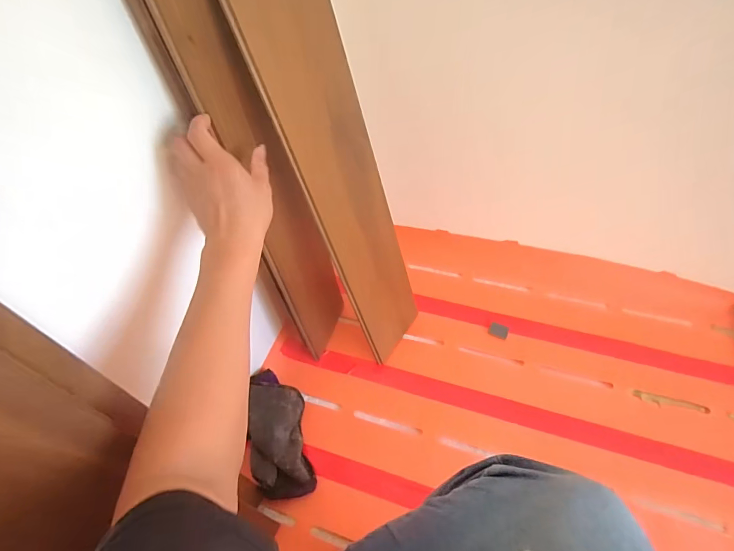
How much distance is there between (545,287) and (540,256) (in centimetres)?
7.4

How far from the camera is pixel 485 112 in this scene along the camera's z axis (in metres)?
0.906

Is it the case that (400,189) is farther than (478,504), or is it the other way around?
(400,189)

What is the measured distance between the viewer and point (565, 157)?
36.07 inches

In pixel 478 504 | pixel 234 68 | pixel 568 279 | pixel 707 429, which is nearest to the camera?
pixel 478 504

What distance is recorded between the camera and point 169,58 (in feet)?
1.372

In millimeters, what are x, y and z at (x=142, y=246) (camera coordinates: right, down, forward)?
(-284, -36, 506)

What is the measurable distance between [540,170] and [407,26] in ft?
1.404

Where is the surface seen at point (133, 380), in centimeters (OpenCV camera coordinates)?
(-29.4, 13.2, 50.2)

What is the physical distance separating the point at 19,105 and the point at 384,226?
0.512 m

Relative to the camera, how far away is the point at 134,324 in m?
0.504

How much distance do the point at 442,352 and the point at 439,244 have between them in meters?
0.294

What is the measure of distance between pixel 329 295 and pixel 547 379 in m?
0.480

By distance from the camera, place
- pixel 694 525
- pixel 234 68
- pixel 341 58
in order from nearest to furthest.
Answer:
pixel 234 68, pixel 341 58, pixel 694 525

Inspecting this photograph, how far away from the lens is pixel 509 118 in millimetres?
882

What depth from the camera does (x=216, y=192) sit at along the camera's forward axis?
1.390ft

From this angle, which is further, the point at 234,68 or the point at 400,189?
the point at 400,189

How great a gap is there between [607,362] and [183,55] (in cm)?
87.5

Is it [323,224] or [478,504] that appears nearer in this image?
[478,504]

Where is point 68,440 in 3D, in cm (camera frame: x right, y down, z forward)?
(-23.8, 13.2, 31.6)

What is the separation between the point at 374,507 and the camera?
71.9 centimetres

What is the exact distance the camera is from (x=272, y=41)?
47.7 centimetres

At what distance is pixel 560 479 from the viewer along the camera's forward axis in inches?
11.88
